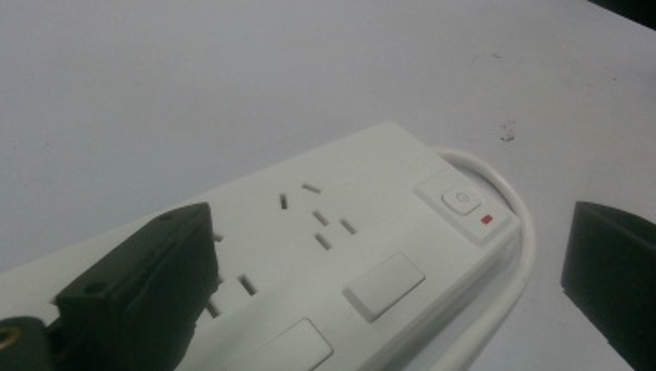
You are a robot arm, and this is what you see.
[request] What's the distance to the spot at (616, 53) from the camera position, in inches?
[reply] 16.4 inches.
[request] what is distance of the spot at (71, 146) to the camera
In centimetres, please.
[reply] 19.1 centimetres.
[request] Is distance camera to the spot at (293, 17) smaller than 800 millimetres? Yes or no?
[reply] Yes.
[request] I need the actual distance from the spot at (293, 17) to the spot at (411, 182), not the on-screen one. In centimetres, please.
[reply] 21.6 centimetres.
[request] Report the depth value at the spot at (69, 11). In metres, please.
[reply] 0.274 metres.
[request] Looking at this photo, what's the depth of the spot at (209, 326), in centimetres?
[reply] 11.6 centimetres.
